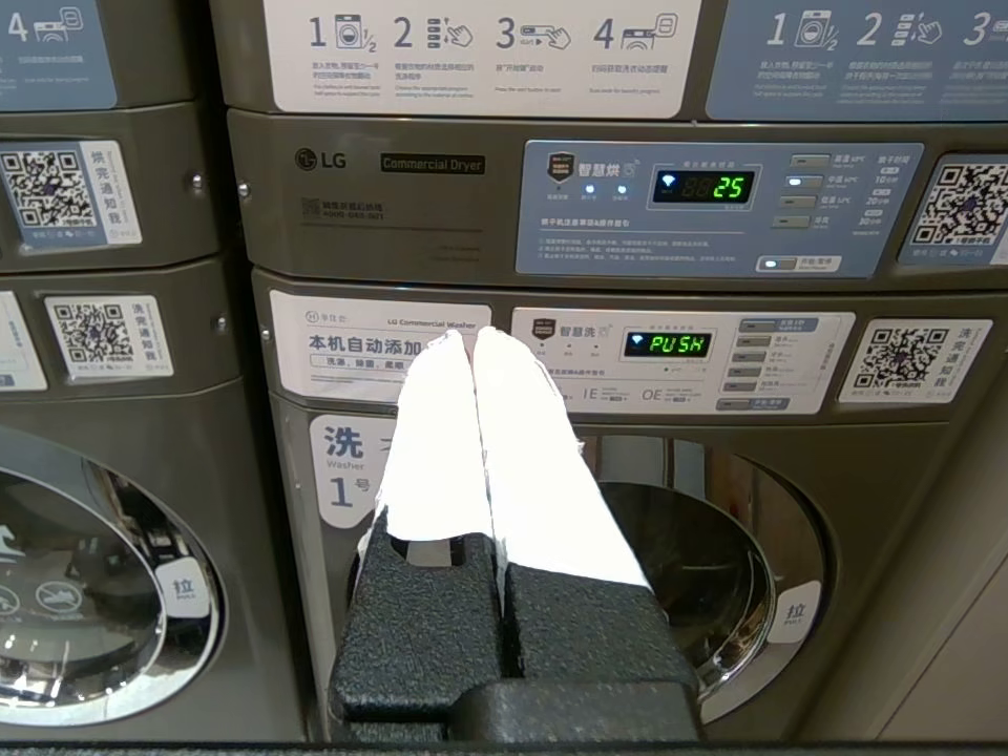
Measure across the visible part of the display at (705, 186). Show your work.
Actual size ≈ 7.0 cm
Edges: (655, 186), (751, 187)
Size in the image = sqrt((751 - 655)^2 + (187 - 186)^2) = 96 px
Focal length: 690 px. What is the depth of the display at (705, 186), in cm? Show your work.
Distance = focal length * actual size / size in the image = 690 * 7.0 / 96 = 50.3 cm
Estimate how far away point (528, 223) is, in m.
0.525
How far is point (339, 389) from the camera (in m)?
0.634
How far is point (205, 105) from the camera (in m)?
0.553
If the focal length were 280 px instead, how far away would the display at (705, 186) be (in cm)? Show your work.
Distance = focal length * actual size / size in the image = 280 * 7.0 / 96 = 20.4 cm
